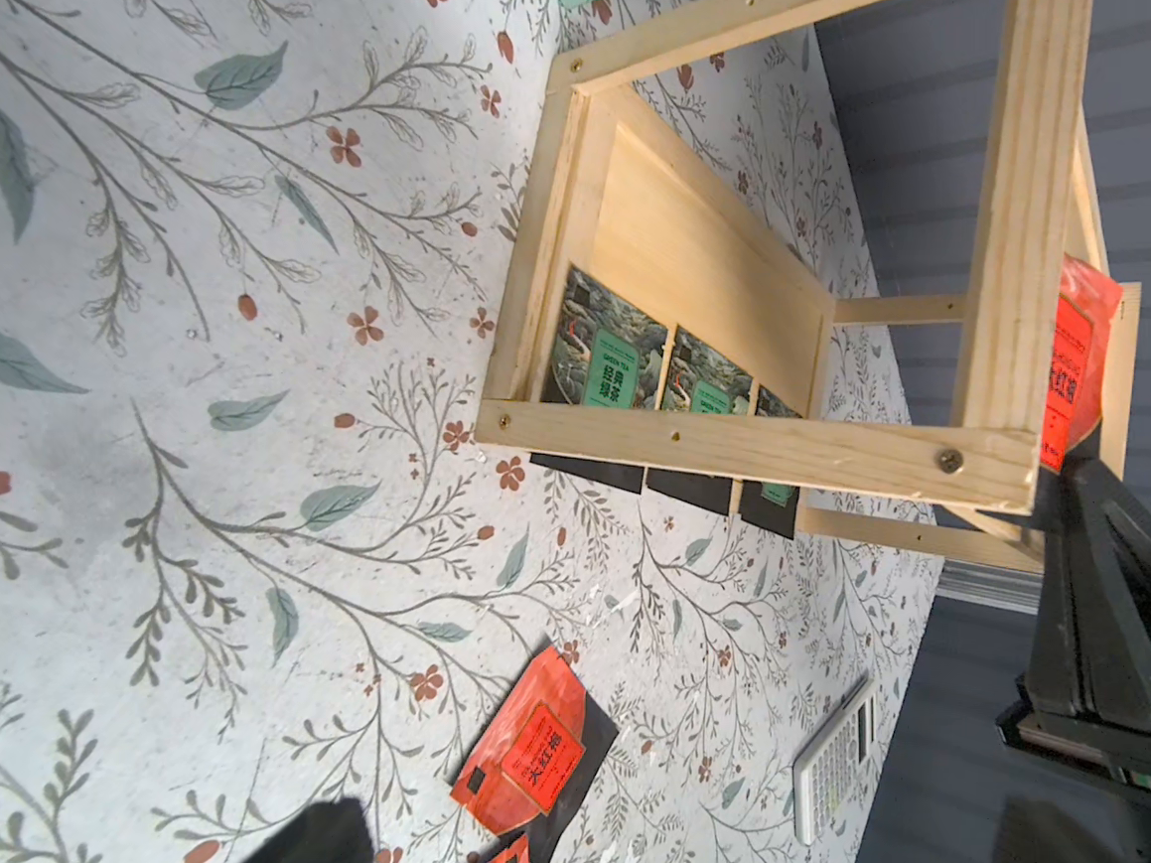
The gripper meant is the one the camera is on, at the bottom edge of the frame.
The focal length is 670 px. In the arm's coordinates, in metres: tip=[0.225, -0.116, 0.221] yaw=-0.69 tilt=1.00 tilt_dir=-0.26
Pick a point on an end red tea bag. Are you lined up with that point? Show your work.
End red tea bag: pixel (546, 743)
Where the gripper would land if lowered straight down: (149, 579)
Gap right in the picture ≈ 0.160 m
Gap up in the picture ≈ -0.120 m
Picture right, in the arm's axes = (cos(yaw), sin(yaw)) = (cos(-0.69), sin(-0.69)) = (0.771, -0.637)
Picture up, in the arm's axes = (-sin(yaw), cos(yaw)) = (0.637, 0.771)
Move = gap right · picture right + gap up · picture up = 0.160 · (0.771, -0.637) + (-0.120) · (0.637, 0.771) = (0.047, -0.194) m
Target = tip + move = (0.225, -0.116) + (0.047, -0.194) = (0.272, -0.310) m
Distance to move = √(0.047² + (-0.194)²) = 0.200 m
Lined up (within 0.02 m)? 0.200 ≥ 0.02, so no
